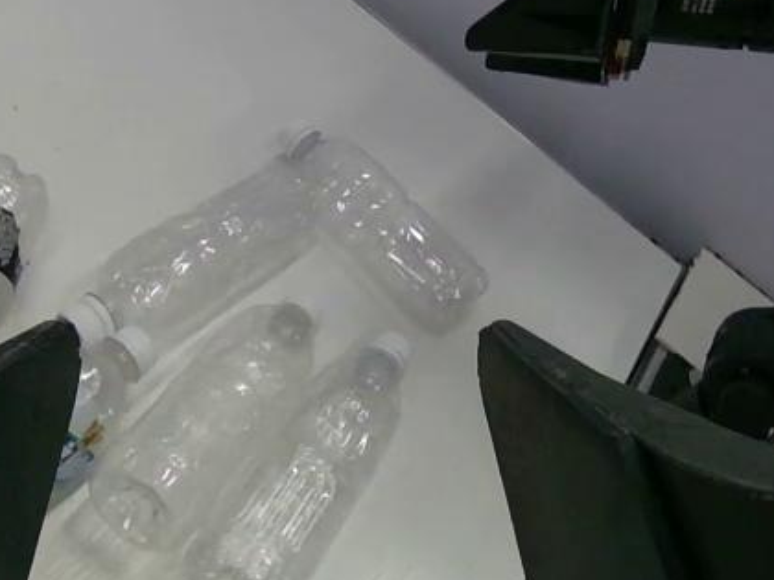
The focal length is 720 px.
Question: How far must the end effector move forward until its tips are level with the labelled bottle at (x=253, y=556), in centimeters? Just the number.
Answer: 3.8

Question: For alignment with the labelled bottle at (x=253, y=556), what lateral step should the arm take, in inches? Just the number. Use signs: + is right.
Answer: -0.9

